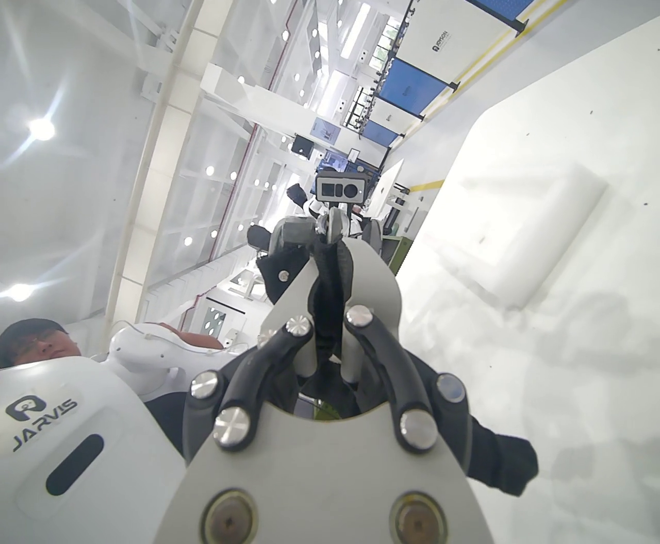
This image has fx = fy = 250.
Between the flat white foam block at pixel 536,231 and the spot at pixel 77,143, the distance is 463.3 centimeters.
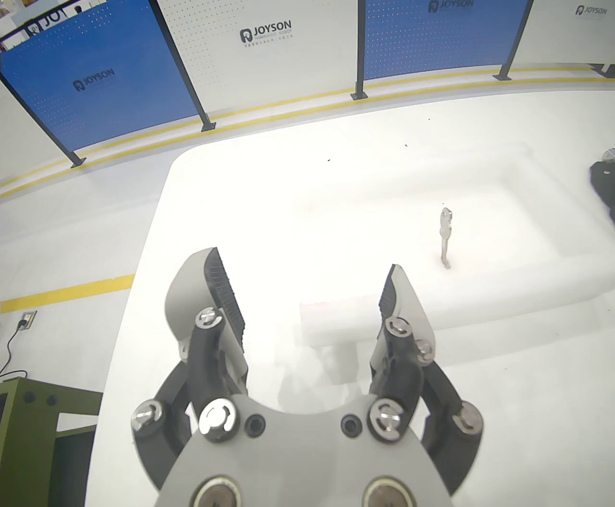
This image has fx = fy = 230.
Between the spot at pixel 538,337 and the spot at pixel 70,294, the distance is 196.1 centimeters.
